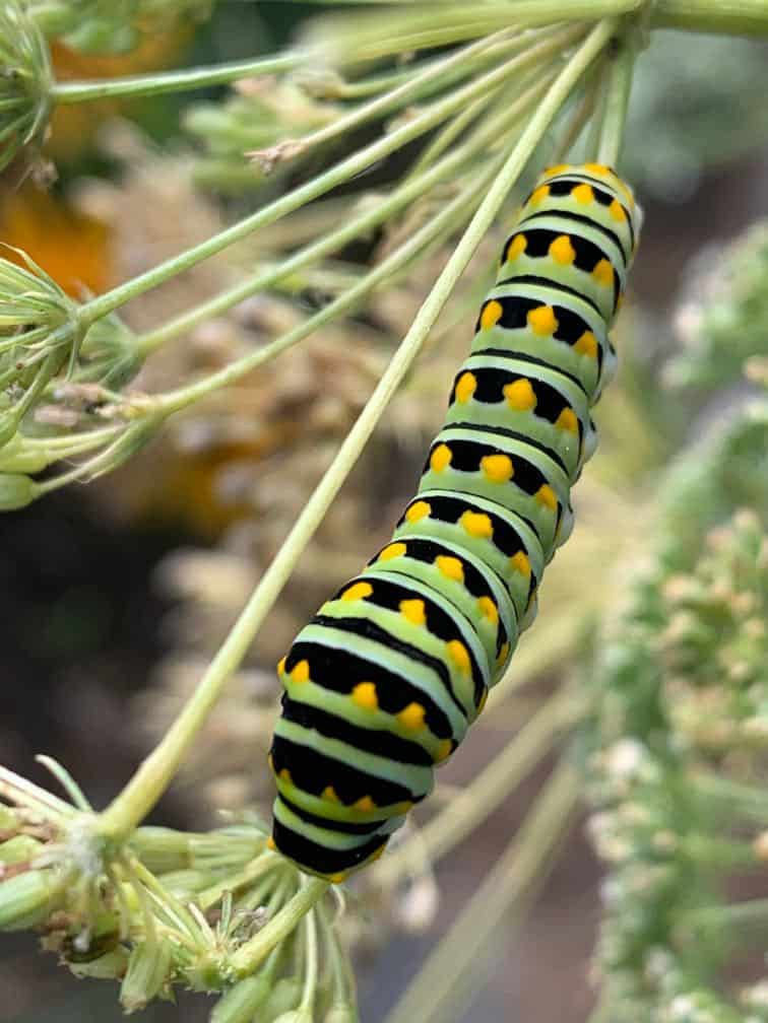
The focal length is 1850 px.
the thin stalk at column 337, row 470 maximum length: 5.1cm
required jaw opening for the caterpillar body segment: 0.8cm
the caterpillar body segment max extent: 4.2cm
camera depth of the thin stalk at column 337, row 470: 9.9cm
